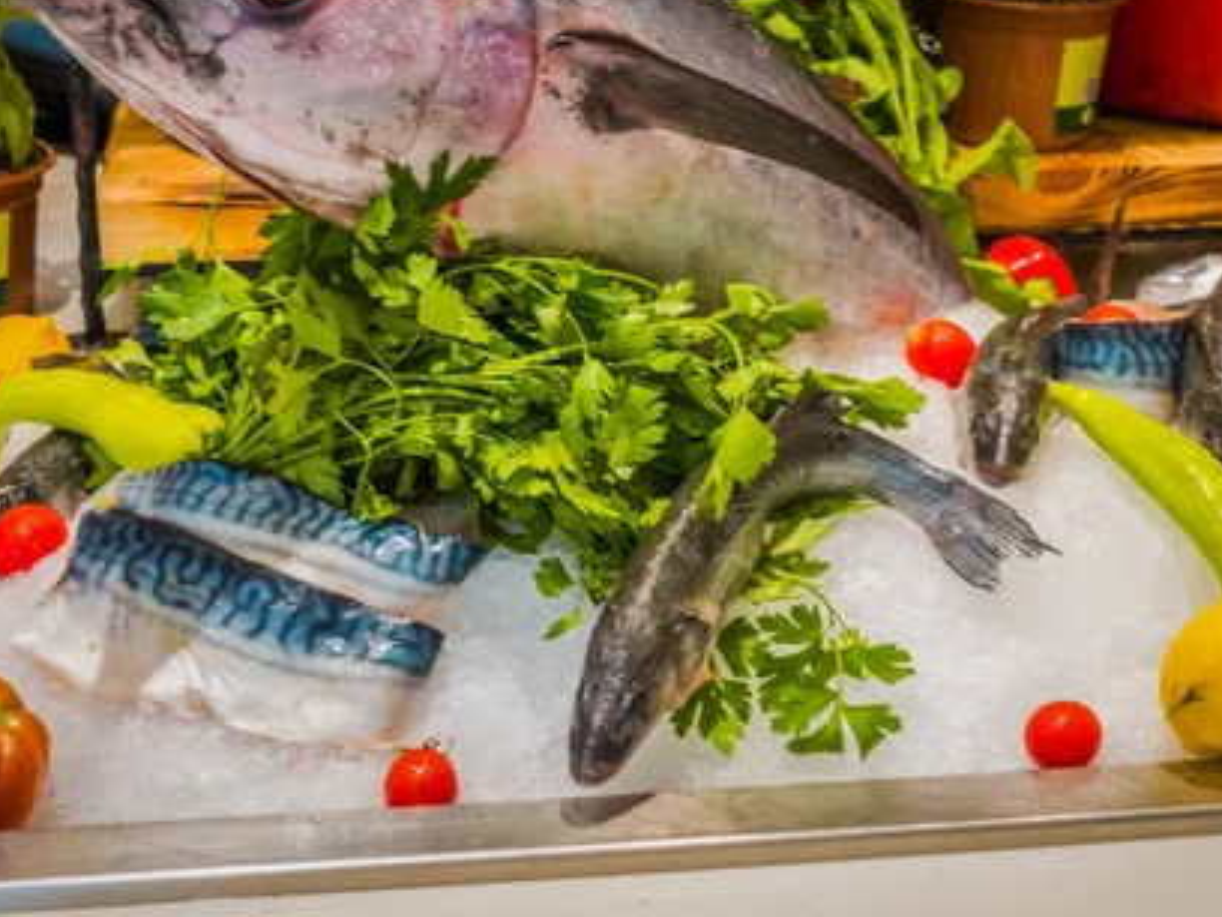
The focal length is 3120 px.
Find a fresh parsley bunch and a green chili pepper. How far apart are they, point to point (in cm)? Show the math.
Fresh parsley bunch: at (525, 418), depth ≈ 136.0 cm
Green chili pepper: at (1205, 513), depth ≈ 136.6 cm
Difference in the image plane ≈ 30.0 cm
Depth difference = 136.6 − 136.0 = 0.6 cm
Straight-line distance = √(difference in the image plane² + depth difference²) = √(30.0² + 0.6²) = 30.0 cm
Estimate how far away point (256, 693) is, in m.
1.289
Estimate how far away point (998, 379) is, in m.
1.443
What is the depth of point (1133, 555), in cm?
139.9
